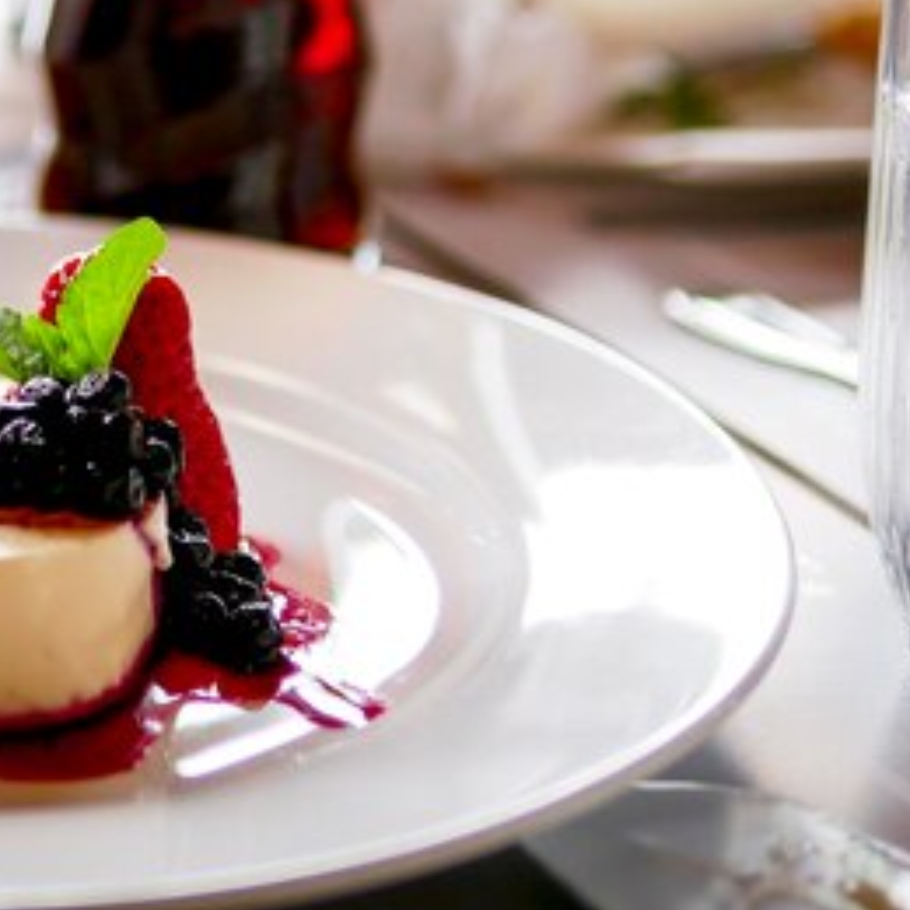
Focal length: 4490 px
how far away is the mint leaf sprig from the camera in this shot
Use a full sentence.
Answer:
From the lens, the mint leaf sprig is about 69.5 cm away.
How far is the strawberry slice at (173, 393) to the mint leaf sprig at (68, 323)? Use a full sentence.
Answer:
The distance of the strawberry slice at (173, 393) from the mint leaf sprig at (68, 323) is about 2.5 cm.
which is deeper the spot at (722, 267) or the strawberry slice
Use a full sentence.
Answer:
Ranking the spot at (722, 267) and the strawberry slice by depth, the farther comes out as the spot at (722, 267).
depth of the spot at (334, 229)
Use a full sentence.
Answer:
The estimated depth of the spot at (334, 229) from the camera is 88.2 cm.
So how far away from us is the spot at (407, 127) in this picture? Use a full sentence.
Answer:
The spot at (407, 127) has a depth from the camera of 92.5 cm.
